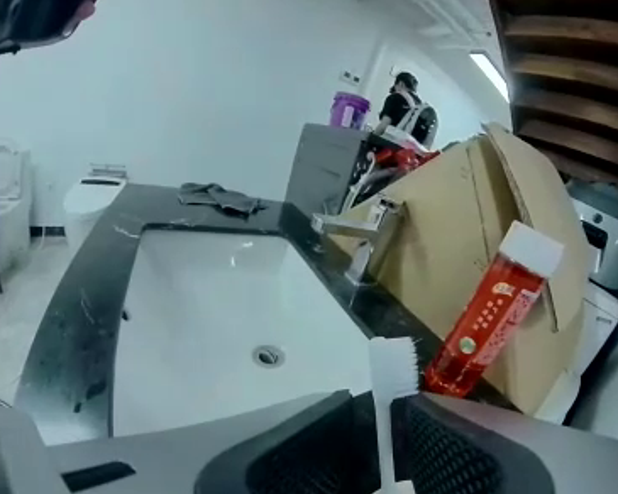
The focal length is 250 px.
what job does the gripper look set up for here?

It looks like it's about to scrub the sink with a white brush.

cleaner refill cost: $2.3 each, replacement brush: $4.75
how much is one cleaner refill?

$2.3

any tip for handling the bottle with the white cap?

Keep it upright, don't squeeze hard

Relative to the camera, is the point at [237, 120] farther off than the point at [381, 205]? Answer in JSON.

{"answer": true}

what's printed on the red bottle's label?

White characters on red

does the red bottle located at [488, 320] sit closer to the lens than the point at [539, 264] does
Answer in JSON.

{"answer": false}

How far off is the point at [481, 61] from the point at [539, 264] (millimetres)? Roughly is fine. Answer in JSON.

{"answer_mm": 3043}

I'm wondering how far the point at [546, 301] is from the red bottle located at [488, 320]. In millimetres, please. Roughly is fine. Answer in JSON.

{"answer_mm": 83}

